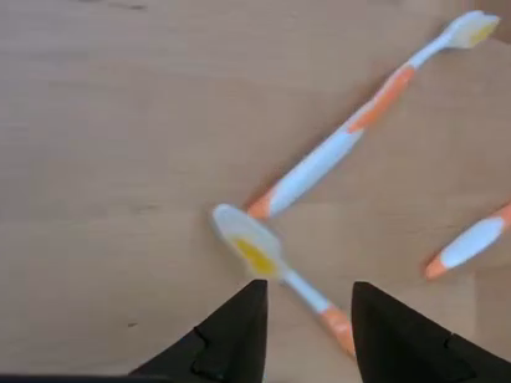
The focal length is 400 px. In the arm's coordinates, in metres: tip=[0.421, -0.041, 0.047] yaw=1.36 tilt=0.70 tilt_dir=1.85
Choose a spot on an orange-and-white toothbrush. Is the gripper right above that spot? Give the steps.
Orange-and-white toothbrush: pixel (470, 29)
Spot straight below the gripper: (219, 275)
Error right in the image ≈ 0.147 m
Error up in the image ≈ 0.122 m
Image right, in the arm's axes = (cos(yaw), sin(yaw)) = (cos(1.36), sin(1.36)) = (0.209, 0.978)
Image up, in the arm's axes = (-sin(yaw), cos(yaw)) = (-0.978, 0.209)
Move = error right × image right + error up × image up = 0.147 × (0.209, 0.978) + 0.122 × (-0.978, 0.209) = (-0.089, 0.169) m
New position = tip + move = (0.421, -0.041) + (-0.089, 0.169) = (0.332, 0.128) m
Length of the move = √((-0.089)² + 0.169²) = 0.191 m
Lined up (within 0.02 m)? 0.191 ≥ 0.02, so no
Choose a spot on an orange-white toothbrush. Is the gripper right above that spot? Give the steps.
Orange-white toothbrush: pixel (246, 235)
Spot straight below the gripper: (219, 275)
Error right in the image ≈ 0.010 m
Error up in the image ≈ 0.014 m
Image right, in the arm's axes = (cos(yaw), sin(yaw)) = (cos(1.36), sin(1.36)) = (0.209, 0.978)
Image up, in the arm's axes = (-sin(yaw), cos(yaw)) = (-0.978, 0.209)
Move = error right × image right + error up × image up = 0.010 × (0.209, 0.978) + 0.014 × (-0.978, 0.209) = (-0.012, 0.013) m
New position = tip + move = (0.421, -0.041) + (-0.012, 0.013) = (0.409, -0.028) m
Length of the move = √((-0.012)² + 0.013²) = 0.018 m
Lined up (within 0.02 m)? 0.018 < 0.02, so yes
